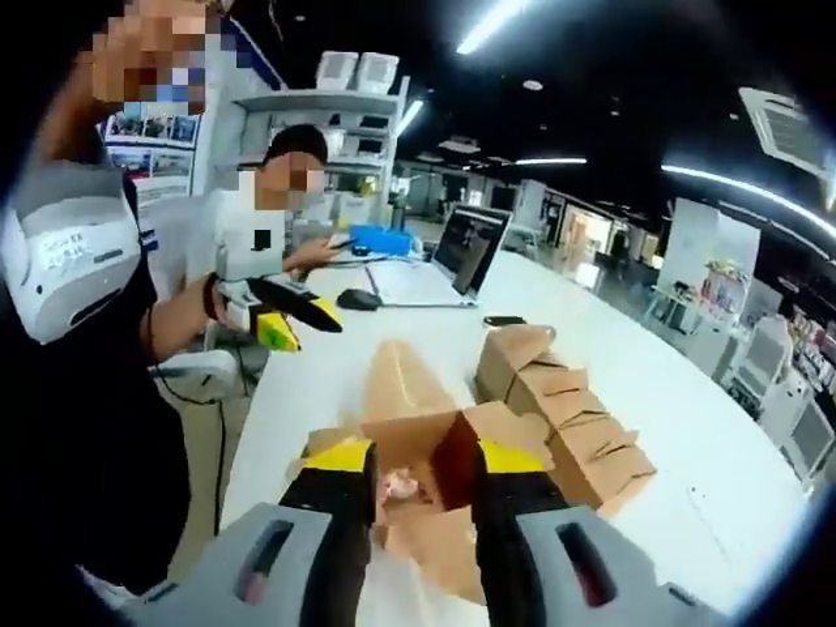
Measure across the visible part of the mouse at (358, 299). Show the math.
True size ≈ 9.9 cm
Edge pixels: (337, 299), (380, 299)
Apparent size = 380 − 337 = 43 px
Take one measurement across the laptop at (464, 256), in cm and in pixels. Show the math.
True size ≈ 35.1 cm
Edge pixels: (388, 306), (508, 228)
Apparent size = √((508 − 388)² + (306 − 228)²) = 143 px
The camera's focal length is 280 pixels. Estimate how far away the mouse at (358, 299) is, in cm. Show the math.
Depth = focal length × true size / apparent size = 280 × 9.9 / 43 = 64.5 cm
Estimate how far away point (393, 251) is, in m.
1.121
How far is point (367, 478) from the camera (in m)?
0.079
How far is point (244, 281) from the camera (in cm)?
26.1
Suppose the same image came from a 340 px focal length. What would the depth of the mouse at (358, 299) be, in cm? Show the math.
Depth = focal length × true size / apparent size = 340 × 9.9 / 43 = 78.3 cm
